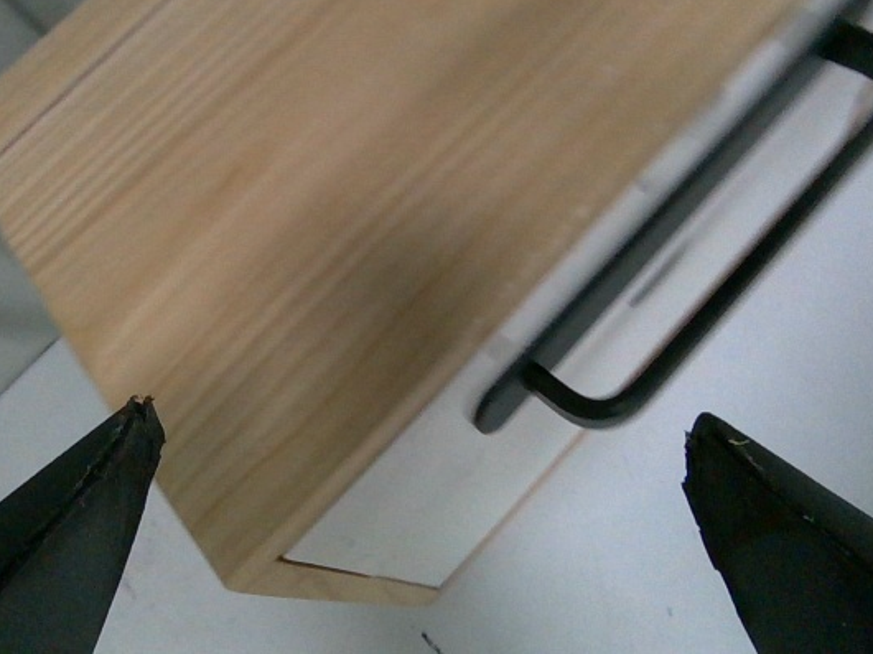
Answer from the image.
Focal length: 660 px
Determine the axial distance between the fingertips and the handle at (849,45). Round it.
Approximately 12cm

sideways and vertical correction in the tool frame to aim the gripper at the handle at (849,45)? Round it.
14cm to the right, 3cm up

